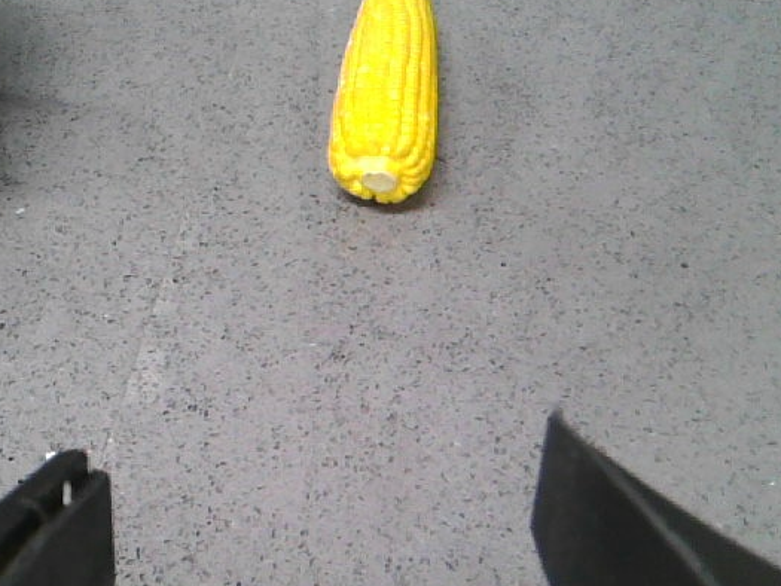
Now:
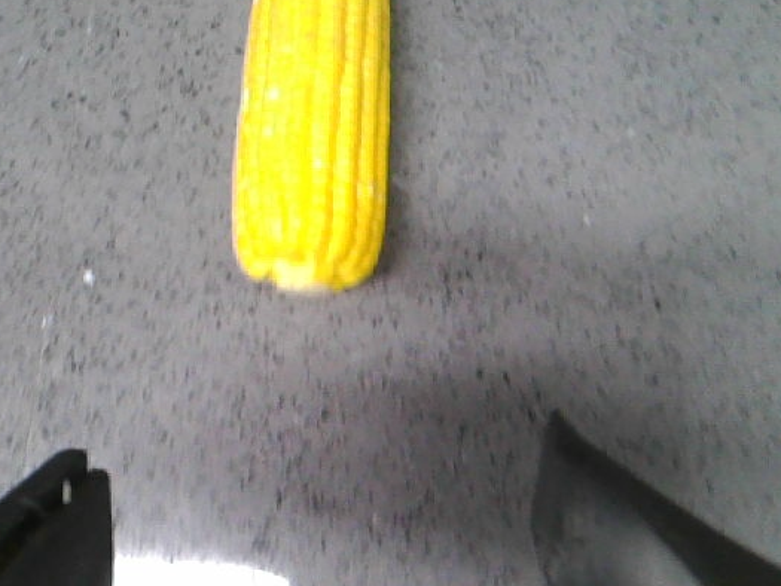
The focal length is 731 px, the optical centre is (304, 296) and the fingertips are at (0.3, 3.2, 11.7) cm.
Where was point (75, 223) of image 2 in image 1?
[210, 168]
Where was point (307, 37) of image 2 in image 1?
[386, 44]
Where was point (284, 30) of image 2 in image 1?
[371, 43]
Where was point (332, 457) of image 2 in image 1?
[393, 305]
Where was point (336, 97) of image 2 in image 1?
[404, 70]
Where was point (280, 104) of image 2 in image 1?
[368, 73]
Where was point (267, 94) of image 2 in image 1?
[359, 69]
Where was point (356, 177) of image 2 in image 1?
[417, 112]
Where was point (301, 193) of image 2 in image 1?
[381, 110]
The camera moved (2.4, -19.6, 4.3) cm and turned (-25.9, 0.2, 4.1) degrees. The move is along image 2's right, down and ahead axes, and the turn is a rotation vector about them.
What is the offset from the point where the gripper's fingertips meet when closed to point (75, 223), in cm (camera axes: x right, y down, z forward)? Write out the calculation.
In image 1: (210, 168)
Lens distortion: small
With the camera's turn undone = (210, 168) rotated by (25.9, -0.2, -4.1) degrees = (163, -222)
Disparity in y = -222 - 223 = -445 px
Pixels from centre = -222 - 296 = -518 px
Depth = (focal length * move down - pixels from centre * move ahead) / disparity = (731 * (-19.6) - (-518) * 4.3) / (-445) = (-14327.6 - (-2227.4)) / (-445) = -12100.2 / (-445) = 27.2 cm
Right of the camera = (x - centre x) * depth / focal length = (75 - 304) * 27.2 / 731 = -8.5 cm
Down from the camera = (y - centre y) * depth / focal length = (223 - 296) * 27.2 / 731 = -2.7 cm
From the fingertips = (right, down, depth) - fingertips = (-8.5, -2.7, 27.2) - (0.3, 3.2, 11.7) = (-8.8, -5.9, 15.5) cm
Would closing now pinch that exact spot? no
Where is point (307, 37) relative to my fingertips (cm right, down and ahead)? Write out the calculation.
In image 1: (386, 44)
Lens distortion: small
With the camera's turn undone = (386, 44) rotated by (25.9, -0.2, -4.1) degrees = (372, -441)
Disparity in y = -441 - 37 = -478 px
Pixels from centre = -441 - 296 = -737 px
Depth = (focal length * move down - pixels from centre * move ahead) / disparity = (731 * (-19.6) - (-737) * 4.3) / (-478) = (-14327.6 - (-3169.1)) / (-478) = -11158.5 / (-478) = 23.3 cm
Right of the camera = (x - centre x) * depth / focal length = (307 - 304) * 23.3 / 731 = 0.1 cm
Down from the camera = (y - centre y) * depth / focal length = (37 - 296) * 23.3 / 731 = -8.3 cm
From the fingertips = (right, down, depth) - fingertips = (0.1, -8.3, 23.3) - (0.3, 3.2, 11.7) = (-0.2, -11.5, 11.6) cm
Would closing now pinch that exact spot? no
